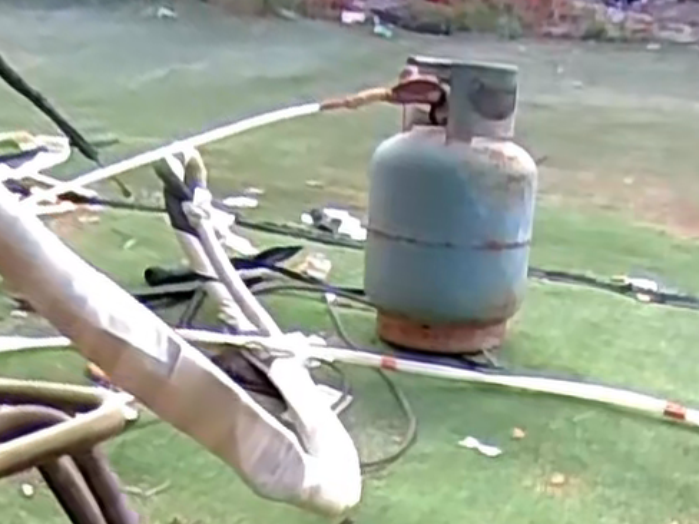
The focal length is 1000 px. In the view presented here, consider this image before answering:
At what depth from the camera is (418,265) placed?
56.33 inches

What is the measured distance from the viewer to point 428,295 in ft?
4.814

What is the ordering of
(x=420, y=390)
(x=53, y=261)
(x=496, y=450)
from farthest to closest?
(x=420, y=390)
(x=496, y=450)
(x=53, y=261)

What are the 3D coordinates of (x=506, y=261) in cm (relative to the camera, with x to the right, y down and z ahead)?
(22.6, -0.2, 143.0)

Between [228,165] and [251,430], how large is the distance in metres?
2.246

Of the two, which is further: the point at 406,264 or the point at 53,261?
the point at 406,264

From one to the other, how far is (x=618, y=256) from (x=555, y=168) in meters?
0.747

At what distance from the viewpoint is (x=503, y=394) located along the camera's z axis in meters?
1.342

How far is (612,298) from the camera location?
1796 millimetres

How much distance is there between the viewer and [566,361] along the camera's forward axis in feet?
5.042

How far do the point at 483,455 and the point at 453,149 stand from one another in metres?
0.451

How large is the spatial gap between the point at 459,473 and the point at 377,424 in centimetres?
15.0

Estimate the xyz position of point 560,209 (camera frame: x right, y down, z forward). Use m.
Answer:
(0.536, -0.134, 2.510)

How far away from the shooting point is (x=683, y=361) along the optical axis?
1.522 metres

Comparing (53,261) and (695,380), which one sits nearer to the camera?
(53,261)

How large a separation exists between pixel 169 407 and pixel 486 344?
0.827m

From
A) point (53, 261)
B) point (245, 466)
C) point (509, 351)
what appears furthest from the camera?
point (509, 351)

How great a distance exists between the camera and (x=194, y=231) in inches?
66.38

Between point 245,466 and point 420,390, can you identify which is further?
point 420,390

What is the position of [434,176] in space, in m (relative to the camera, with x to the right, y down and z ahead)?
(0.119, -0.118, 1.391)

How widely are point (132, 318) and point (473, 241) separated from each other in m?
0.766

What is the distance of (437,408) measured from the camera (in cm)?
133.7

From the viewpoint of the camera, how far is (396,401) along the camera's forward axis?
1.351 meters
